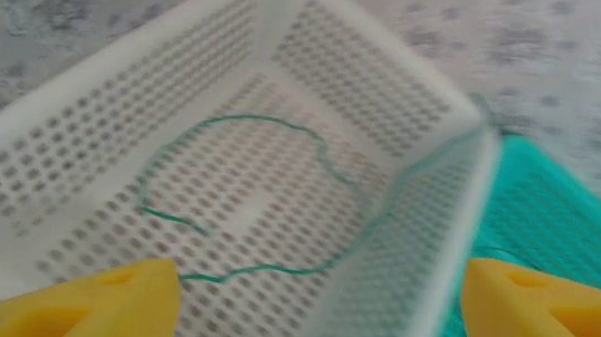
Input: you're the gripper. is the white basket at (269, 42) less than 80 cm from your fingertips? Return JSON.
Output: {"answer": true}
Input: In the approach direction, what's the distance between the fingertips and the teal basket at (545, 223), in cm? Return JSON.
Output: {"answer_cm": 27.5}
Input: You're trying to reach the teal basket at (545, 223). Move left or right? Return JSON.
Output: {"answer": "right"}
